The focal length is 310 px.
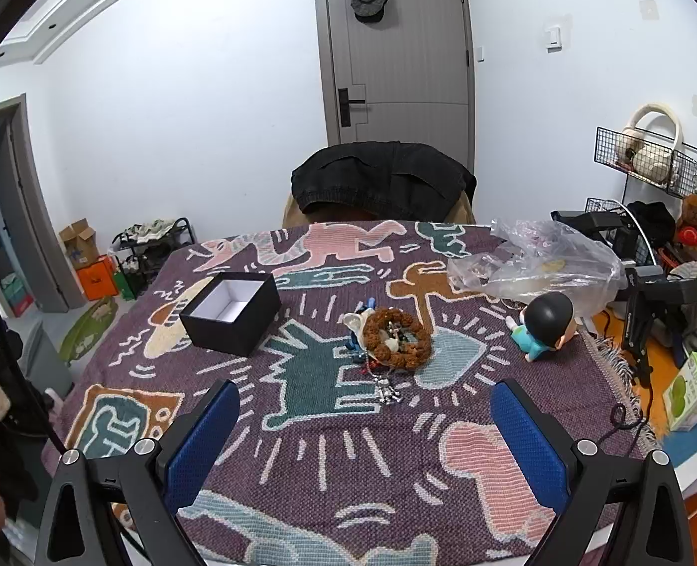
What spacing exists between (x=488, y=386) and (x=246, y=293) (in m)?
0.38

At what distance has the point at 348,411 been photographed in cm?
30.1

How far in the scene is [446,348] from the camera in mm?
362

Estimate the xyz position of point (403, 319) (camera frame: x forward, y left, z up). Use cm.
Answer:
(38.6, -7.0, -4.7)

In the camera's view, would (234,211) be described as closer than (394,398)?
No

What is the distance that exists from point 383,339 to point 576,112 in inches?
39.82

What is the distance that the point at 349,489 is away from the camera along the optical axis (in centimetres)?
22.8

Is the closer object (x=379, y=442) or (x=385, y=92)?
(x=379, y=442)

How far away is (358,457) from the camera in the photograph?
25.5cm

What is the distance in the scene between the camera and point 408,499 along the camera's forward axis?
21.4 centimetres

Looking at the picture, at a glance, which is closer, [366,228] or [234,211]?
[366,228]

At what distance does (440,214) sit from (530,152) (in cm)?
73.3

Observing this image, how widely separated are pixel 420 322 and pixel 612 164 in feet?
2.15

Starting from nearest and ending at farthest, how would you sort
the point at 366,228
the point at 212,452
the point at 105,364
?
1. the point at 212,452
2. the point at 105,364
3. the point at 366,228

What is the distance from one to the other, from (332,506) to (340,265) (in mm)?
417

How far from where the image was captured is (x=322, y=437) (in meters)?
0.28

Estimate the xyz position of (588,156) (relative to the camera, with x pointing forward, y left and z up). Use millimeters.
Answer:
(696, -758, 420)

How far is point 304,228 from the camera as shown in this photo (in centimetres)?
64.0

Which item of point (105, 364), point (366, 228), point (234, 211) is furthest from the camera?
point (234, 211)

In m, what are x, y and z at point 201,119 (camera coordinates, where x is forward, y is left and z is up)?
(1.552, 0.917, 1.016)

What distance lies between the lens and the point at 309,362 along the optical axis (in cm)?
36.9

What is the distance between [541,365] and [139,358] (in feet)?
1.88

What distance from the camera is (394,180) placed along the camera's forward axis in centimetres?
77.7
